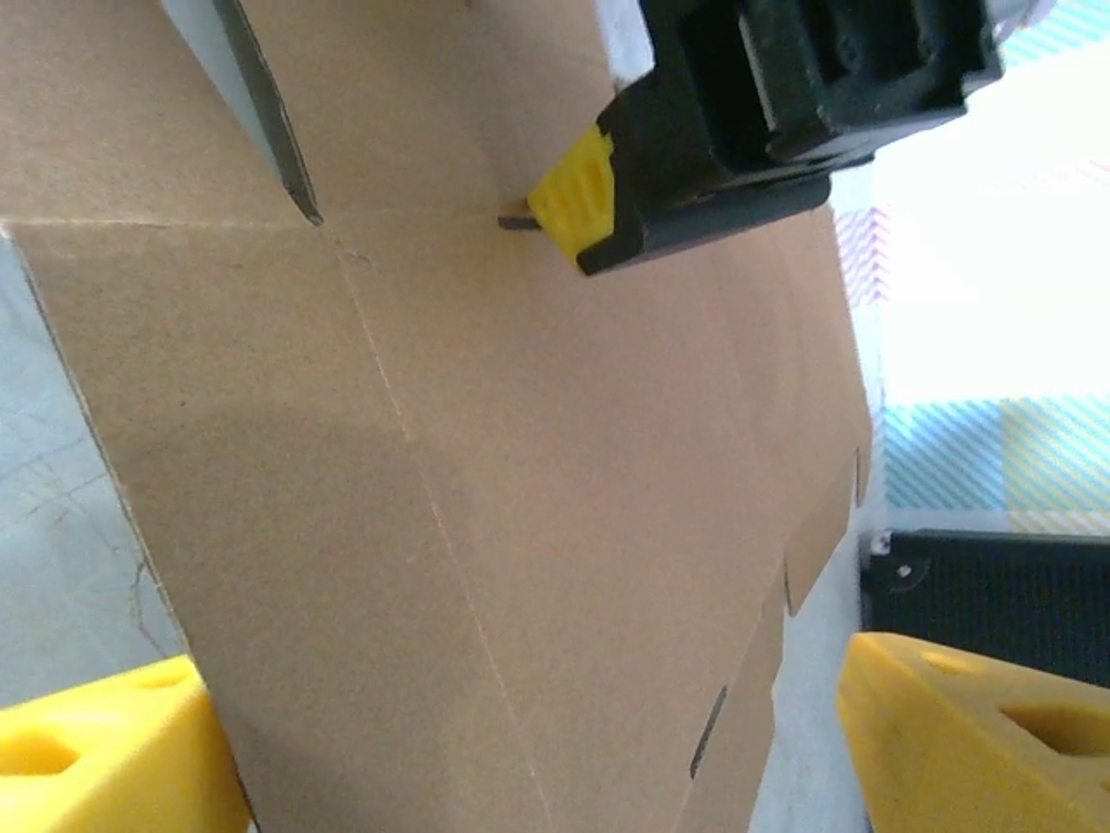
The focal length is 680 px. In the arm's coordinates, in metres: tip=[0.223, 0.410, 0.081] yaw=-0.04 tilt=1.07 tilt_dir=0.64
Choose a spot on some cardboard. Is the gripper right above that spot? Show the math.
Cardboard: at (476, 507)
Going straight down, the gripper lands at: (312, 634)
Offset right in the picture ≈ 0.043 m
Offset up in the picture ≈ 0.023 m
Picture right, in the arm's axes = (cos(yaw), sin(yaw)) = (cos(-0.04), sin(-0.04)) = (0.999, -0.040)
Picture up, in the arm's axes = (-sin(yaw), cos(yaw)) = (0.040, 0.999)
Move = offset right · picture right + offset up · picture up = 0.043 · (0.999, -0.040) + 0.023 · (0.040, 0.999) = (0.044, 0.021) m
New position = tip + move = (0.223, 0.410) + (0.044, 0.021) = (0.267, 0.431) m
Length of the move = √(0.044² + 0.021²) = 0.049 m
Lined up (within 0.02 m)? 0.049 ≥ 0.02, so no
